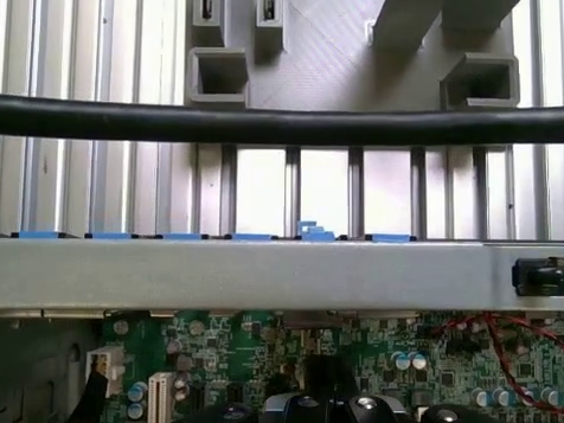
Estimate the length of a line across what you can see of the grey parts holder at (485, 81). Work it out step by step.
Physical span ≈ 4.6 cm
Opposite edges: (441, 82), (518, 80)
Span in pixels = sqrt((518 - 441)^2 + (82 - 80)^2) = 77 px
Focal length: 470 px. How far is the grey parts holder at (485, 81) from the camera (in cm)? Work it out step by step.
Distance from the camera = focal length * physical span / span in pixels = 470 * 4.6 / 77 = 28.1 cm
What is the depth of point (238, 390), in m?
0.25
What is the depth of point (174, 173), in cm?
28.3
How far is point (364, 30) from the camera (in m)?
0.29
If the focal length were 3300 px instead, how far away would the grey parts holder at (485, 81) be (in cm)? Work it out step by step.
Distance from the camera = focal length * physical span / span in pixels = 3300 * 4.6 / 77 = 197.1 cm
